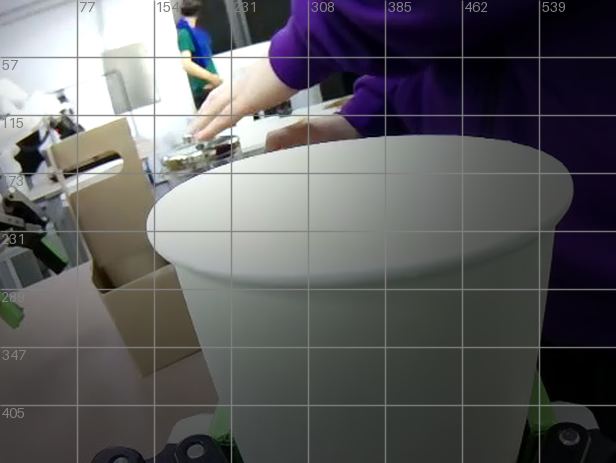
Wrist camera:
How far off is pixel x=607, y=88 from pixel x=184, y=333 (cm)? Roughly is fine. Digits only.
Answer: 40
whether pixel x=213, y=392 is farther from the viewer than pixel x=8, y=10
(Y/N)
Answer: N
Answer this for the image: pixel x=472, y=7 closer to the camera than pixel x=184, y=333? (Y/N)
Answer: Y
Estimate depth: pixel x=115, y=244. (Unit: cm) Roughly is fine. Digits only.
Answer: 48
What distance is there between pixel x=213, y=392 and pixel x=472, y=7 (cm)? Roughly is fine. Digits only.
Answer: 34
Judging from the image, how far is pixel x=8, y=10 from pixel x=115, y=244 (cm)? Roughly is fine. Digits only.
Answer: 602
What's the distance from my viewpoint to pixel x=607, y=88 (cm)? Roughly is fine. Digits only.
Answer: 26
